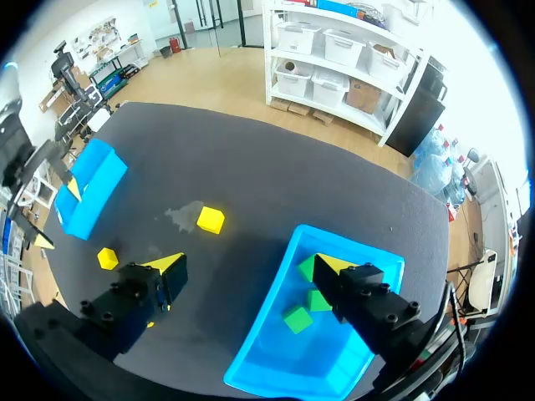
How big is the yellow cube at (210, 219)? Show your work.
Physical size: about 3.7 cm
Edge pixels: (199, 215), (222, 223)
Size in the image = sqrt((222 - 199)^2 + (223 - 215)^2) = 24 px
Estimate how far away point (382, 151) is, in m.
1.177
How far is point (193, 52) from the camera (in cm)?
249.1
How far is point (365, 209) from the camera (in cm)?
27.3
